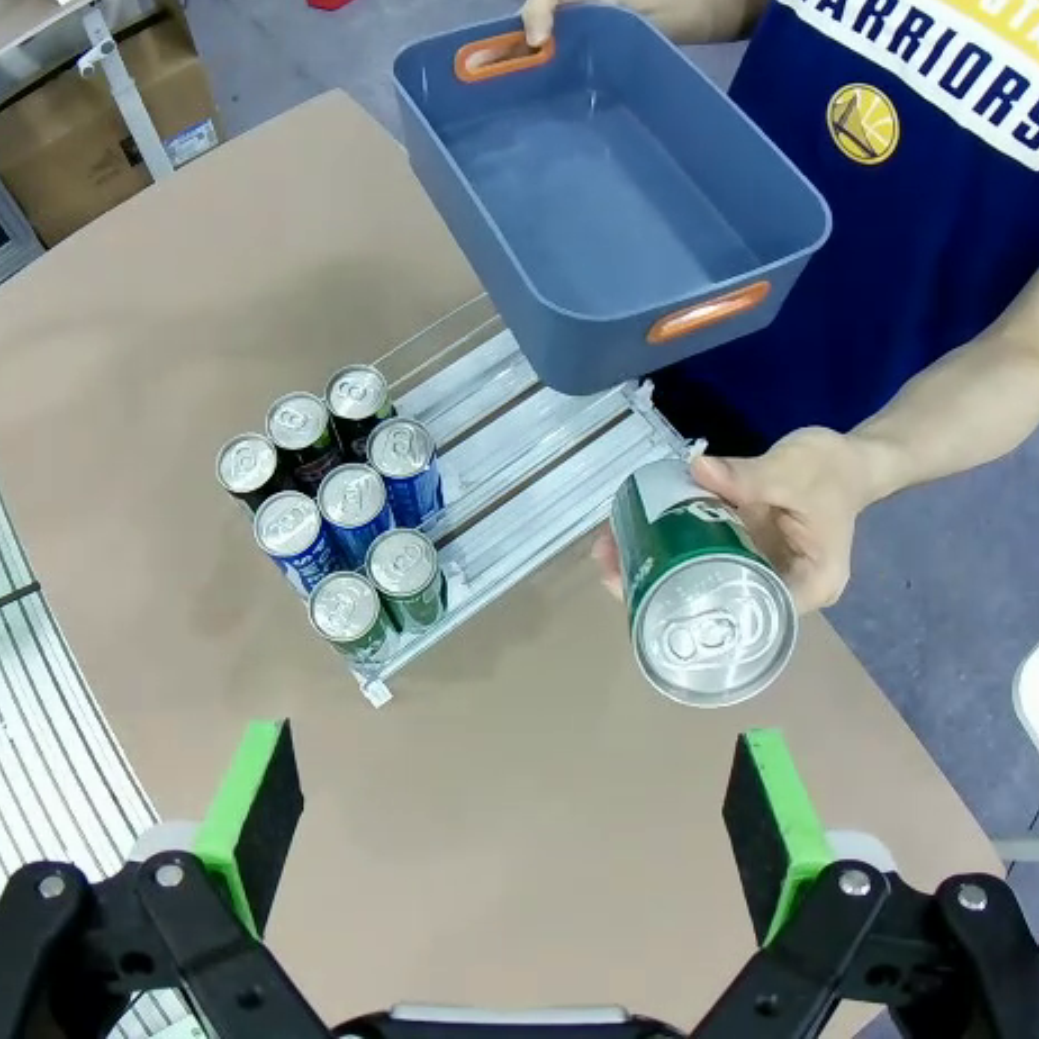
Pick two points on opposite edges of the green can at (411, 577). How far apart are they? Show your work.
True size ≈ 4.5 cm
Opposite edges: (380, 593), (437, 565)
Size in pixels = √((437 − 380)² + (593 − 565)²) = 64 px
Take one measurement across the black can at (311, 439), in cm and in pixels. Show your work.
True size ≈ 4.9 cm
Opposite edges: (278, 455), (334, 429)
Size in pixels = √((334 − 278)² + (455 − 429)²) = 62 px
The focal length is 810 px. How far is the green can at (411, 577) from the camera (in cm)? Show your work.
Depth = focal length × true size / size in pixels = 810 × 4.5 / 64 = 57.0 cm
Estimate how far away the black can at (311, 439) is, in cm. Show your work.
Depth = focal length × true size / size in pixels = 810 × 4.9 / 62 = 64.0 cm
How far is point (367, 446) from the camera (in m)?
0.612
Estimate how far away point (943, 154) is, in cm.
48.8
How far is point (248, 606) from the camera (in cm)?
71.4
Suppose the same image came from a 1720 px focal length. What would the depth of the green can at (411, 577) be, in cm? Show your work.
Depth = focal length × true size / size in pixels = 1720 × 4.5 / 64 = 120.9 cm
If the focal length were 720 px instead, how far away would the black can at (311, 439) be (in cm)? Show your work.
Depth = focal length × true size / size in pixels = 720 × 4.9 / 62 = 56.9 cm
